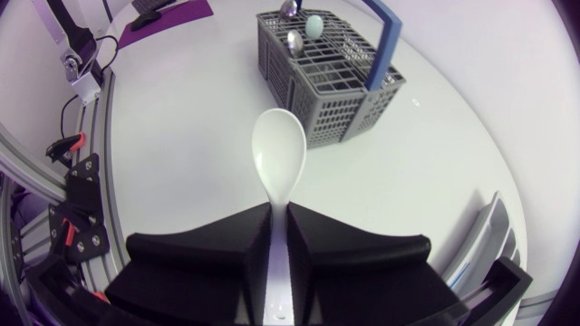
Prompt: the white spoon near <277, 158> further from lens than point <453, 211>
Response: No

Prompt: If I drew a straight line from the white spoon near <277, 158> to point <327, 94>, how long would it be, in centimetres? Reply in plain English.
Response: Around 12.0 centimetres, point to point.

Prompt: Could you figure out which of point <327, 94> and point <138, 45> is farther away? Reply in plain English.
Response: That would be point <138, 45>.

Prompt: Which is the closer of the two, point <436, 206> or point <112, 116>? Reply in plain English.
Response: Point <436, 206>.

